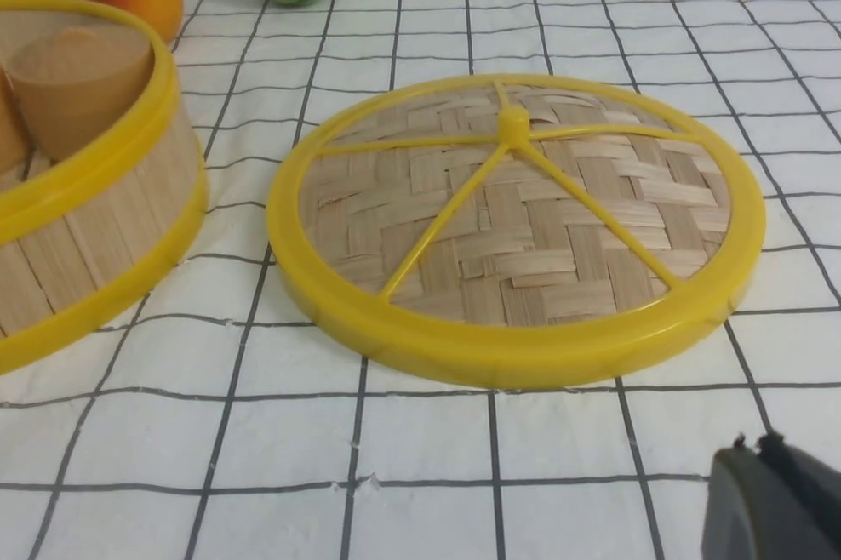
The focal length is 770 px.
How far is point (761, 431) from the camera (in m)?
0.268
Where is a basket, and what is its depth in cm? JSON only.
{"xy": [37, 248], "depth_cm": 28.3}
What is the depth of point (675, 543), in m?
0.239
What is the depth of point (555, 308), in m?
0.285
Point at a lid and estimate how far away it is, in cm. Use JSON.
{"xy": [529, 262], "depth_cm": 29.5}
